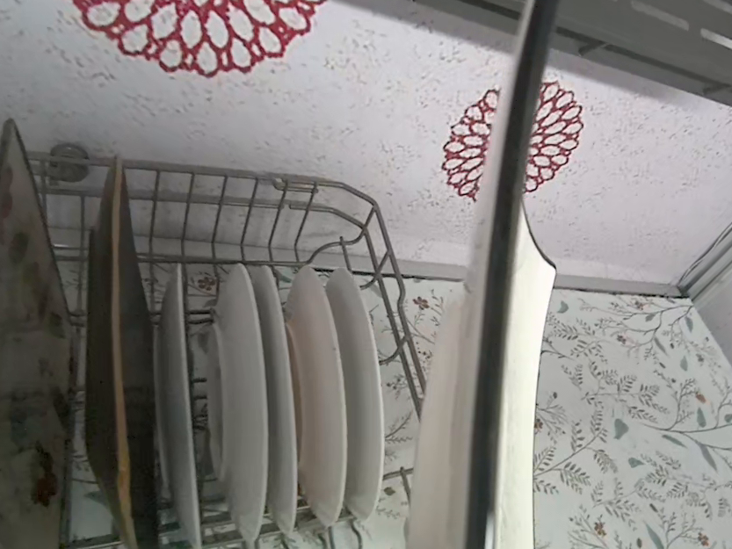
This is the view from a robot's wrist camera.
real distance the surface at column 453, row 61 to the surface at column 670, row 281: 61.0 centimetres
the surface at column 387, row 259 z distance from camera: 67.8 centimetres
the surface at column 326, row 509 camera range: 40.2 centimetres
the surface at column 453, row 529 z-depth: 7.1 centimetres
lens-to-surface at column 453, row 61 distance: 56.9 centimetres
